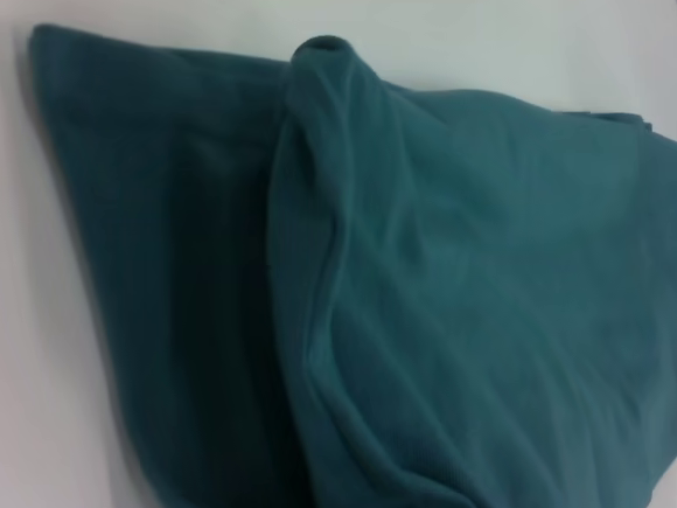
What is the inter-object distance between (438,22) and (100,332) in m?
0.244

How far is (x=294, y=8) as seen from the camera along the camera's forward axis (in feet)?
0.838

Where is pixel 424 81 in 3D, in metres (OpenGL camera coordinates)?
(0.038, 0.077, -0.319)

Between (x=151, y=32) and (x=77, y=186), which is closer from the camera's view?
(x=77, y=186)

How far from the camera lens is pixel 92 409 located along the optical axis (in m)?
0.157

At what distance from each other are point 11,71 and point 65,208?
0.033m

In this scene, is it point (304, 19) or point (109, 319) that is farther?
point (304, 19)

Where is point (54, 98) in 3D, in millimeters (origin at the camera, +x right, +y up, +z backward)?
(-68, 37, -169)

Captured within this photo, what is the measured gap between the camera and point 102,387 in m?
0.160

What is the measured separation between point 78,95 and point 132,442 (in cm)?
8.5

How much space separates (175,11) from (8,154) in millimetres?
76

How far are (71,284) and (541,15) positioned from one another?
0.396 metres

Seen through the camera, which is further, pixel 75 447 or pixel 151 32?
pixel 151 32

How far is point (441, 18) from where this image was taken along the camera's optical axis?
1.145 feet

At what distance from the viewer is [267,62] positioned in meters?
0.231

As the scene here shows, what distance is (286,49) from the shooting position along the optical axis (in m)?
0.246

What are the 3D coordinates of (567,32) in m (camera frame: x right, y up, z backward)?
(0.159, 0.154, -0.503)

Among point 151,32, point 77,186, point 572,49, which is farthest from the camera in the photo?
point 572,49

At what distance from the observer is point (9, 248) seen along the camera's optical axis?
15.1 cm

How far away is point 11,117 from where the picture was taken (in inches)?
6.28

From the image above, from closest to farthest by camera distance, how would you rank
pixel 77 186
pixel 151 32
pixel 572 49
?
pixel 77 186
pixel 151 32
pixel 572 49

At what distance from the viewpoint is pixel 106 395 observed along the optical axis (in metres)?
0.161

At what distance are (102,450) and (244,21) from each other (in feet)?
0.467
